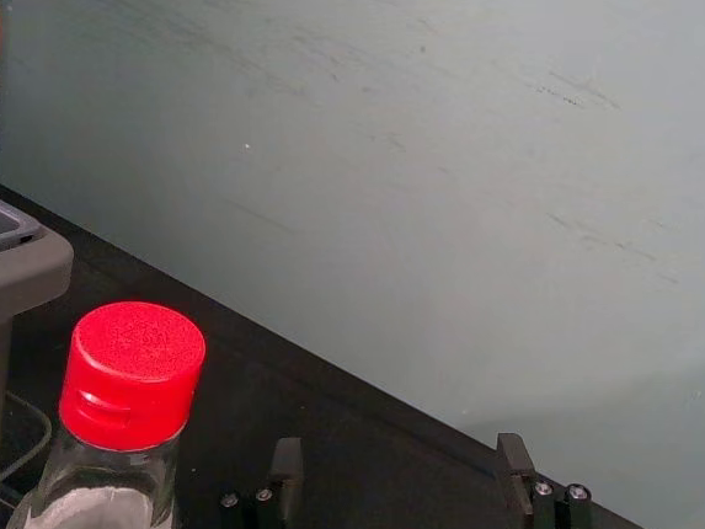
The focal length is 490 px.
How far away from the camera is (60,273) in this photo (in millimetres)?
141

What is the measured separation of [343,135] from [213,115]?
0.621ft

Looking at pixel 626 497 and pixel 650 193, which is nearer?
pixel 650 193

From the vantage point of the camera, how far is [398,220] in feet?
2.13

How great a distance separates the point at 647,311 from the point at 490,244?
0.21 metres

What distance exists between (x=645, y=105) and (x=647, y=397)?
38.0cm

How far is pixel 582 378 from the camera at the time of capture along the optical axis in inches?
25.61

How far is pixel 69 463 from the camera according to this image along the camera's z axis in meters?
0.12

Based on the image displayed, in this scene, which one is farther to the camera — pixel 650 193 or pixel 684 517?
pixel 684 517

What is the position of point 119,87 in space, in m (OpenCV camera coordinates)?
(-0.332, -0.252, 0.701)

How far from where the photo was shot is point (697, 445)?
63.6 cm

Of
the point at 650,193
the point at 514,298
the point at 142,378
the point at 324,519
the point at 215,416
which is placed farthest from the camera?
the point at 514,298

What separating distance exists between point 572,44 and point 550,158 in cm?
12.3

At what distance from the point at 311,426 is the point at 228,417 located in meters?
0.06

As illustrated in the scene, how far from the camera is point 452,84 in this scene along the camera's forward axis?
1.878 feet

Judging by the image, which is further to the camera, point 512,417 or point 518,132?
point 512,417

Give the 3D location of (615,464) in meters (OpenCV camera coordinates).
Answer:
(0.381, 0.290, 0.680)

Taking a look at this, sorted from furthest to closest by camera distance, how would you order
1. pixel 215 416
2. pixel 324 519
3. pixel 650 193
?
pixel 650 193
pixel 215 416
pixel 324 519

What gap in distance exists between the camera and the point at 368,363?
2.433 feet

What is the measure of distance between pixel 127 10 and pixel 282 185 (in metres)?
0.31

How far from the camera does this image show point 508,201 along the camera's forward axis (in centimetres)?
59.9

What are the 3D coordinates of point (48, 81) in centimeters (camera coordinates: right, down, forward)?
(-45.1, -27.1, 73.1)

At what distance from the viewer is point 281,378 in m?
0.37
